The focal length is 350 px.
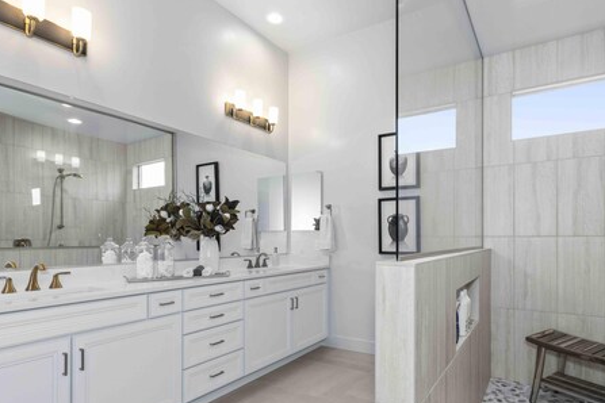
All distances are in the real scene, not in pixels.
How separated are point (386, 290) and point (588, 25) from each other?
102 inches

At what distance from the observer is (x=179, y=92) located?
3005 millimetres

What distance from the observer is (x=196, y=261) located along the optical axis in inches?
119

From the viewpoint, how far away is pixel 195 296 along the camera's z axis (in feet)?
7.66

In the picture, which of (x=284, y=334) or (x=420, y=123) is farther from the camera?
(x=284, y=334)

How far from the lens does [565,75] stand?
2.53 m

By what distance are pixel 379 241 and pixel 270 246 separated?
45.9 inches

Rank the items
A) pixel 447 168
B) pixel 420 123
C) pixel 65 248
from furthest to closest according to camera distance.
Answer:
1. pixel 65 248
2. pixel 447 168
3. pixel 420 123

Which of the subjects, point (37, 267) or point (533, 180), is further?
point (533, 180)

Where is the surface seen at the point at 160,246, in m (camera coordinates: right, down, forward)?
(-1.05, 0.36, 2.75)

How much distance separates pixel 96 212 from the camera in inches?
98.0

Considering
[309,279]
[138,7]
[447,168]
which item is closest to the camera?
[447,168]

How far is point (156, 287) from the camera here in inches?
84.8

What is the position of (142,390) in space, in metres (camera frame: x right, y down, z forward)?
(-0.88, 1.06, 1.98)

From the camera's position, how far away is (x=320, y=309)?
3.47 meters

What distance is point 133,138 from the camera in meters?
2.70

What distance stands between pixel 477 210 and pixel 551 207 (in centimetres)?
57

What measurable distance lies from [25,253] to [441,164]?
7.65 ft

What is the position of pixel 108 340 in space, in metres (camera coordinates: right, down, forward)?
(-0.98, 0.72, 1.86)

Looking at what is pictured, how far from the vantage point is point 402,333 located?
3.73ft

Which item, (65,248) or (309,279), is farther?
(309,279)

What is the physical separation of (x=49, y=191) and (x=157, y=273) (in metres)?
0.82

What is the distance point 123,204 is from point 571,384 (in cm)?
323
